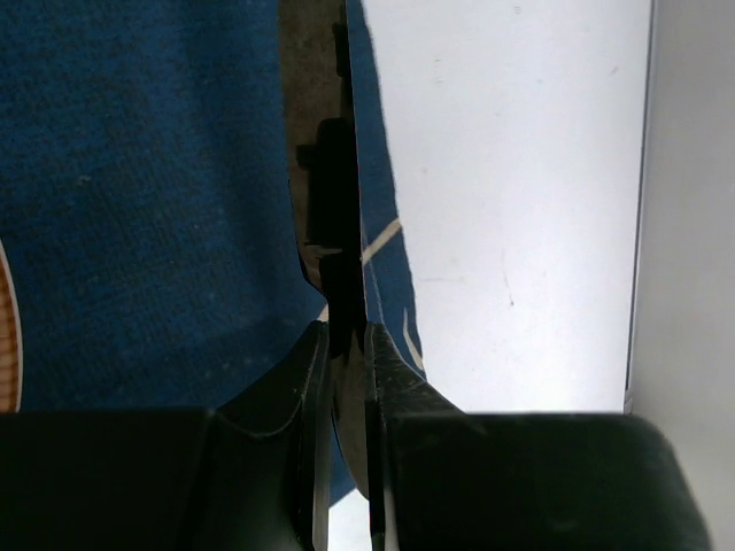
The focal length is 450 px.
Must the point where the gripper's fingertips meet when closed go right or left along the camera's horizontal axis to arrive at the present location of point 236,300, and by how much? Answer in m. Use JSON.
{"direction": "left", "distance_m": 0.041}

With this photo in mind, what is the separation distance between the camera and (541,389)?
0.324 m

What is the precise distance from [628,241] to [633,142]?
0.265 ft

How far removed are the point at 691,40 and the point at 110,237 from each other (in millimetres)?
445

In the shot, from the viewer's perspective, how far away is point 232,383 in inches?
6.33

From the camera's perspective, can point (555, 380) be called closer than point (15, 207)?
No

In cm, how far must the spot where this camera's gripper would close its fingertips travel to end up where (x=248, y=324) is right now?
3.9

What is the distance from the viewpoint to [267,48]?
14.3 cm

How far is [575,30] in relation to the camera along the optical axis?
256 mm

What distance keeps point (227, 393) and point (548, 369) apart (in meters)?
0.244

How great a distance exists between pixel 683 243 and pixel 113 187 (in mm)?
481

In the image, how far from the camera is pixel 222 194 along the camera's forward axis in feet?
0.472

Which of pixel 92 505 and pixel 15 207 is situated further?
pixel 15 207

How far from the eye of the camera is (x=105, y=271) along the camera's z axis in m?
0.127

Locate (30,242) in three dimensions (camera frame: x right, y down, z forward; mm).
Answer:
(-88, -10, 114)

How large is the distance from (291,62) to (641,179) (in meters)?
0.349

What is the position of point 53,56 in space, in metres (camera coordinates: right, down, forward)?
(-0.078, -0.055, 0.109)

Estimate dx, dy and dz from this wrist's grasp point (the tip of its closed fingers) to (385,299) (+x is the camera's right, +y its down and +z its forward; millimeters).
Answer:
(12, -9, 50)

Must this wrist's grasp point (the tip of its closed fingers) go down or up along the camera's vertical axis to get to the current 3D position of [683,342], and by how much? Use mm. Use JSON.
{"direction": "down", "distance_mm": 48}

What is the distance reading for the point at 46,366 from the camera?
12.3 cm

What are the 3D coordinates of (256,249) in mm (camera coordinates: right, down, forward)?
(-39, -11, 155)

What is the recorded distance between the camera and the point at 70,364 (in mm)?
126

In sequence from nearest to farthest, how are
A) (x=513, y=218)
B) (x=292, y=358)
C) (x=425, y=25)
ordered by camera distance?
1. (x=292, y=358)
2. (x=425, y=25)
3. (x=513, y=218)

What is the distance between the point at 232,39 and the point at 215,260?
0.223ft

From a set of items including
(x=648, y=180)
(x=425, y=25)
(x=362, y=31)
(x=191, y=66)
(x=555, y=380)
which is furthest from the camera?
(x=648, y=180)

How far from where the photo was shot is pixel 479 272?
0.806ft

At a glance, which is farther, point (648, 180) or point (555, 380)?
point (648, 180)
